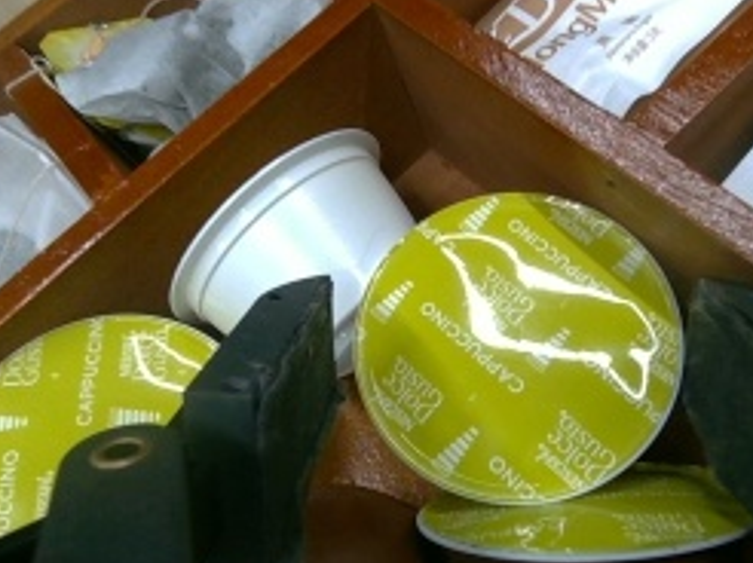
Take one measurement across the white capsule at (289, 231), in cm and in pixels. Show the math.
Real span ≈ 2.9 cm
Endpoints: (221, 202), (375, 268)
Span in pixels = sqrt((375 - 221)^2 + (268 - 202)^2) = 168 px
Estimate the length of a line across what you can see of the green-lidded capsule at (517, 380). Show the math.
Real span ≈ 5.3 cm
Endpoints: (517, 194), (517, 503)
Span in pixels = 503 - 194 = 309 px
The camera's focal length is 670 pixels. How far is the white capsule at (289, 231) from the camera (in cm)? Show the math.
Depth = focal length * real span / span in pixels = 670 * 2.9 / 168 = 11.6 cm
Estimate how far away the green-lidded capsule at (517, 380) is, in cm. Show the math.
Depth = focal length * real span / span in pixels = 670 * 5.3 / 309 = 11.5 cm
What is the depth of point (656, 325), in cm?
10.6
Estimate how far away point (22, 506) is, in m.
0.110
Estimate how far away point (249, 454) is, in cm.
6.7
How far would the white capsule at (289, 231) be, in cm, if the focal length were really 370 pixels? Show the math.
Depth = focal length * real span / span in pixels = 370 * 2.9 / 168 = 6.4 cm
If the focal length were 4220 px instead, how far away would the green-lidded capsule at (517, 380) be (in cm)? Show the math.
Depth = focal length * real span / span in pixels = 4220 * 5.3 / 309 = 72.4 cm
